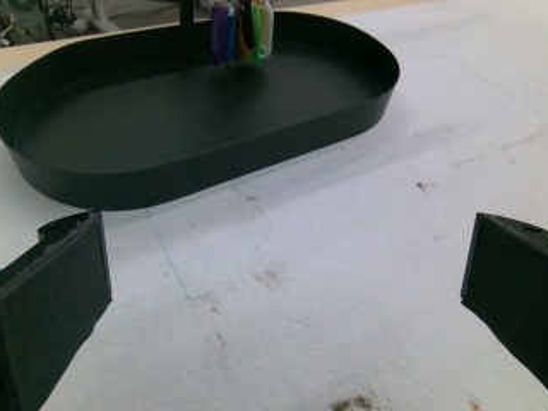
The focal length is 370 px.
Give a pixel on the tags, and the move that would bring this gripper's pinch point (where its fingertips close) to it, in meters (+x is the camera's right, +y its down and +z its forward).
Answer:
(240, 31), offset (-0.030, -0.151, 0.191)

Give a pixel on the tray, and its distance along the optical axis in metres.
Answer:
(142, 182), 0.201 metres

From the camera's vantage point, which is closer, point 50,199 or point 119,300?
point 119,300

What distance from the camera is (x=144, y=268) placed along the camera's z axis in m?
0.188

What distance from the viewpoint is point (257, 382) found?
0.523 ft

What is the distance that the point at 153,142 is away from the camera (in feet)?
0.819

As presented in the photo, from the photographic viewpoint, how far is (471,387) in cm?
17.1

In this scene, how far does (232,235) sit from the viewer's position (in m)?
0.209

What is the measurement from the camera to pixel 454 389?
0.169m

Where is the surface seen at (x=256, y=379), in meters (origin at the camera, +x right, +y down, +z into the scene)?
(-0.008, 0.075, 0.160)

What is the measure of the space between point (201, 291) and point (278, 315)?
0.040 metres

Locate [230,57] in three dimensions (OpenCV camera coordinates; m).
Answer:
(-0.038, -0.127, 0.316)

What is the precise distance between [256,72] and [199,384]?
25.7 cm

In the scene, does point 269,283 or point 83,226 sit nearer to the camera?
point 83,226

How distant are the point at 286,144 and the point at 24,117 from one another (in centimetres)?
18.3

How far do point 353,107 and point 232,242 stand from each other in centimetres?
12.7

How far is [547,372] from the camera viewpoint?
77mm

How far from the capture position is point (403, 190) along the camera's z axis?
0.820ft

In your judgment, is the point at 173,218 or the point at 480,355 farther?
the point at 173,218
